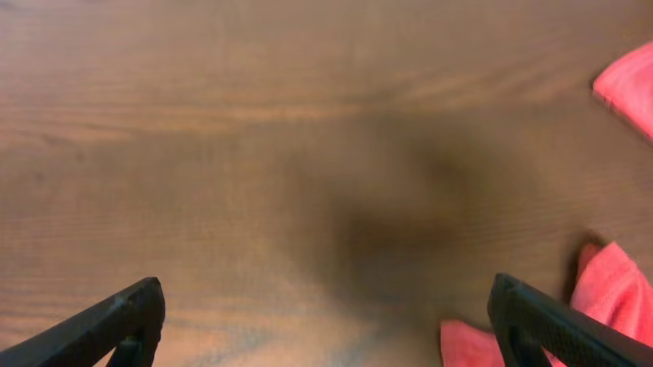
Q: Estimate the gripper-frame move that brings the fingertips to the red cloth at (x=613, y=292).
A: 19.1 cm to the right, 8.4 cm down, 9.6 cm forward
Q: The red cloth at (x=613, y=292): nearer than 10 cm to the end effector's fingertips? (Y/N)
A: N
